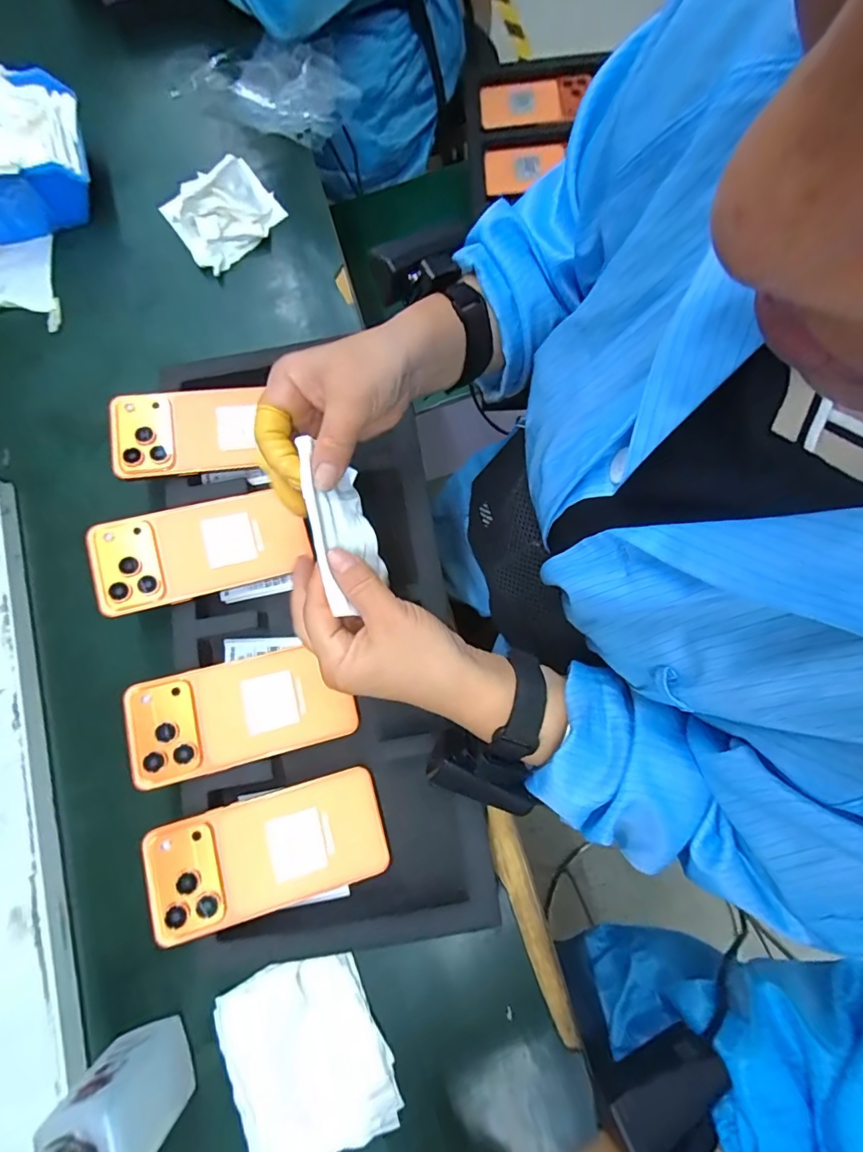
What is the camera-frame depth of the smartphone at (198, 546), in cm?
39.4
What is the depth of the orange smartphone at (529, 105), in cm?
69.8
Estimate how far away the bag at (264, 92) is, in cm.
53.0
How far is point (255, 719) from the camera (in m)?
0.37
